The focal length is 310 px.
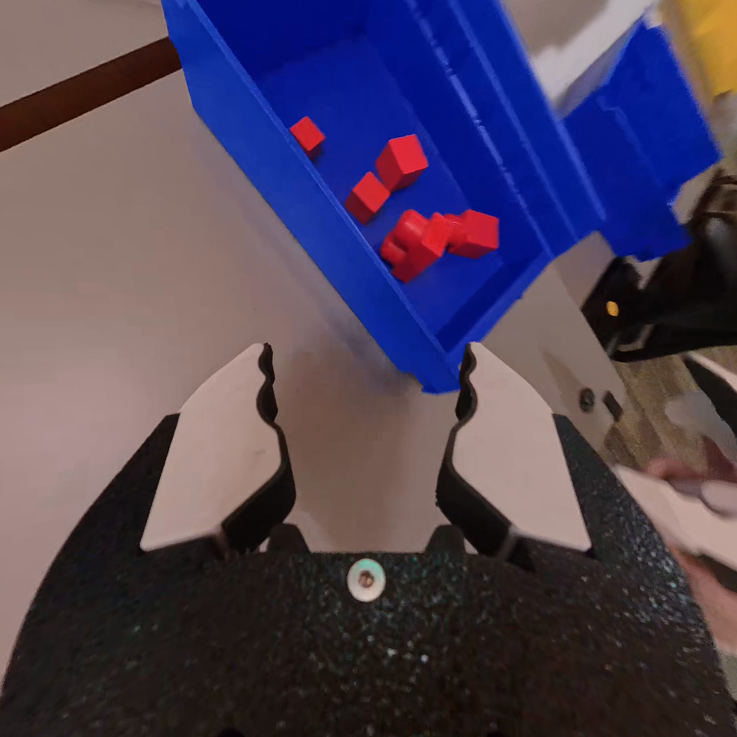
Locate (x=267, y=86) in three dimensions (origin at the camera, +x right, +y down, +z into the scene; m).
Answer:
(-0.082, -0.230, 0.252)

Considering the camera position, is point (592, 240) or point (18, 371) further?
point (592, 240)

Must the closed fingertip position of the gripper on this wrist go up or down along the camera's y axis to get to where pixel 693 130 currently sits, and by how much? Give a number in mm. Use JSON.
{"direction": "up", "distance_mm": 393}

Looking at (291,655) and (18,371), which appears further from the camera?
(18,371)

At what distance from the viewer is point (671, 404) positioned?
0.784 feet

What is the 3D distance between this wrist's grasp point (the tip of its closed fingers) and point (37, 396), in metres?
0.21

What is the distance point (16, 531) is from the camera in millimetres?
189

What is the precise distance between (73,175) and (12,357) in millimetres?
123

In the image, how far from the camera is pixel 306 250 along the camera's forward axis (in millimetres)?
263

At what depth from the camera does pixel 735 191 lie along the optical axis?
734mm

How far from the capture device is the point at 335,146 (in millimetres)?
275

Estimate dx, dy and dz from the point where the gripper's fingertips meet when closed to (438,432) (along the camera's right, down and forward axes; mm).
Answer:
(72, 76, 175)

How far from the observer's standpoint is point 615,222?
0.53 metres

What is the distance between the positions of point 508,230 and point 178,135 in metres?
0.30

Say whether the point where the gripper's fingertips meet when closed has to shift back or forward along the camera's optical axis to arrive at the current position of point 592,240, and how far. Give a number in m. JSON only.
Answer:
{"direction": "forward", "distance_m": 0.402}

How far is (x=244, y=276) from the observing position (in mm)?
245

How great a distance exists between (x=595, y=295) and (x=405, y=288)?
0.44 metres

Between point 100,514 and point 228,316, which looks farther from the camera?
point 228,316

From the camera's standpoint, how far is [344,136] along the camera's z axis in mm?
279

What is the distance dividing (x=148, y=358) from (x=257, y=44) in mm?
240

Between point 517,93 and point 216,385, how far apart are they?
322 mm

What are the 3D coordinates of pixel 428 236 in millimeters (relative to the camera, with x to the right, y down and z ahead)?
(46, -101, 237)

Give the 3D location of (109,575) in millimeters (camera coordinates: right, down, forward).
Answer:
(-44, 35, 53)

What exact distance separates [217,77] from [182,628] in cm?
24.0

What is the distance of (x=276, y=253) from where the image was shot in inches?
10.06

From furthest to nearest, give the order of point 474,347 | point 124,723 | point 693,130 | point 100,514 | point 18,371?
point 693,130
point 18,371
point 474,347
point 100,514
point 124,723

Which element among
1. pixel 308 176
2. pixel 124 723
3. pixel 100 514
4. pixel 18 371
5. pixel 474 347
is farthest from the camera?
pixel 18 371
